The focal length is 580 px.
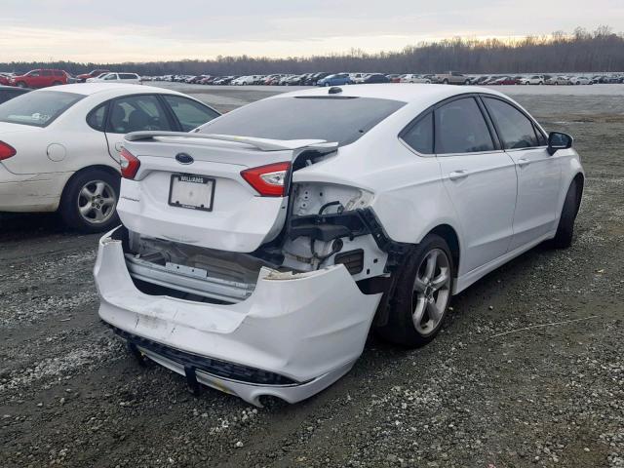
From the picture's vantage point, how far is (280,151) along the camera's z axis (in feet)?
9.36

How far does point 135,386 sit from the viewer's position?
10.6 feet

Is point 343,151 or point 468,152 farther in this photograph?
point 468,152

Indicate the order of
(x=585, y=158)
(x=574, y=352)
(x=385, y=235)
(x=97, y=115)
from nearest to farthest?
(x=385, y=235) → (x=574, y=352) → (x=97, y=115) → (x=585, y=158)

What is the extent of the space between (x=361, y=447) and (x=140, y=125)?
513 cm

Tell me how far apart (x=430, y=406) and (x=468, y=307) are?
144 cm

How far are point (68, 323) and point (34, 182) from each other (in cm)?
234

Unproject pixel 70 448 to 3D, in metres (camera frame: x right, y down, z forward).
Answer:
(-1.13, 1.00, 2.71)

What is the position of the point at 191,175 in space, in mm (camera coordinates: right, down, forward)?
(-642, -315, 3076)

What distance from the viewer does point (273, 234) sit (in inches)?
112

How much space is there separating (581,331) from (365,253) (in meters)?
1.83

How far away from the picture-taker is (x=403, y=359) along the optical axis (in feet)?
11.5

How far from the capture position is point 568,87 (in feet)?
188

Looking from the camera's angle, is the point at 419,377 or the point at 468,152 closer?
the point at 419,377

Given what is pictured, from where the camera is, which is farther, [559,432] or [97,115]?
[97,115]

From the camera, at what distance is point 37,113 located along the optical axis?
6270 mm

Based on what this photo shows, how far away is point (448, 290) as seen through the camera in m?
3.75

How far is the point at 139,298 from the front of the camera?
3145 millimetres

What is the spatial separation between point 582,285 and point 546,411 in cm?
211

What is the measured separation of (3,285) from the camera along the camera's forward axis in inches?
190

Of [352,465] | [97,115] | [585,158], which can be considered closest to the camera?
[352,465]

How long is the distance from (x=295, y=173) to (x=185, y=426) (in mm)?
1379

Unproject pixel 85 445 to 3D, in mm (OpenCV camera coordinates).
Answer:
(-1072, 998, 2727)
